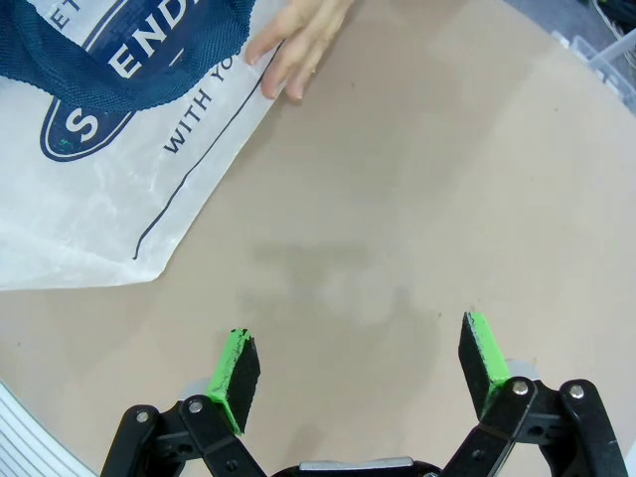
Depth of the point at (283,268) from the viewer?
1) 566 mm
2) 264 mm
2

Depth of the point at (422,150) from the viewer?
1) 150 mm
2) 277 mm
2

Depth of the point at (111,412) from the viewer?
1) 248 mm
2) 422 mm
1

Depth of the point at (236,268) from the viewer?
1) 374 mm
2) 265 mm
2

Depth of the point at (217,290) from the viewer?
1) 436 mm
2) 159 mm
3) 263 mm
3

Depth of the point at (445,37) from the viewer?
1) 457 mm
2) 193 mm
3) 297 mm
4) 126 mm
3

